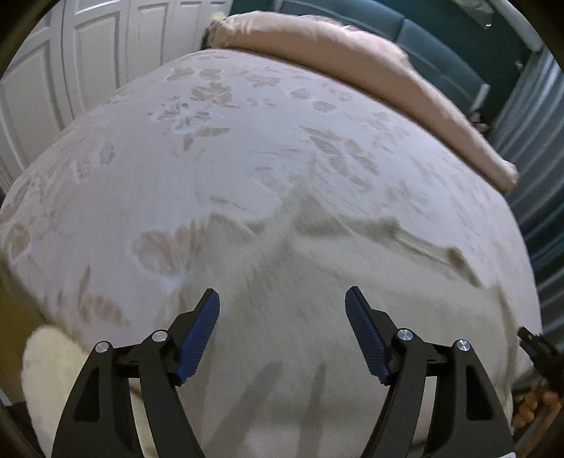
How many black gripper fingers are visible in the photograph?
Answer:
Two
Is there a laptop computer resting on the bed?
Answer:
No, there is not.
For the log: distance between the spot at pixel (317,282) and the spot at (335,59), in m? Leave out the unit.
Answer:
0.757
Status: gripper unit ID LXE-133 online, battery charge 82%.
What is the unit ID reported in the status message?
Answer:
LXE-133
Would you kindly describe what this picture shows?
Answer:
The picture shows a bed with a pale pink floral cover, on which a greyish-beige piece of fabric is spread before a black gripper, with a rolled or folded pink covering near a dark teal headboard.
